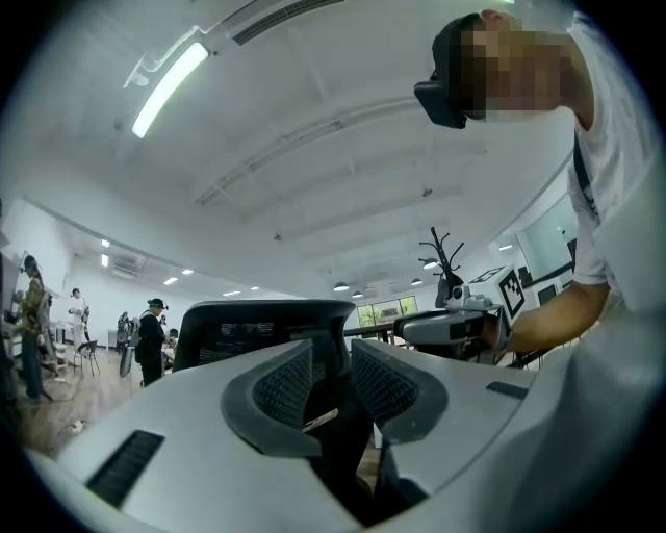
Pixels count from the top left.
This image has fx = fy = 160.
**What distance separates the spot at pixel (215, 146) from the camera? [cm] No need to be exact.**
I'd say 181 cm.

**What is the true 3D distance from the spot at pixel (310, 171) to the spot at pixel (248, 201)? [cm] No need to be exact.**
Looks like 147 cm.

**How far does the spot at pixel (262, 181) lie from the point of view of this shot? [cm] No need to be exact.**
Depth: 260 cm.

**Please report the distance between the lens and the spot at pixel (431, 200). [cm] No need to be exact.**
I'd estimate 316 cm.

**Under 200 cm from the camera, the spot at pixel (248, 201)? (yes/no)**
No

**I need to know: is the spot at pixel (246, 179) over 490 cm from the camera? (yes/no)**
No

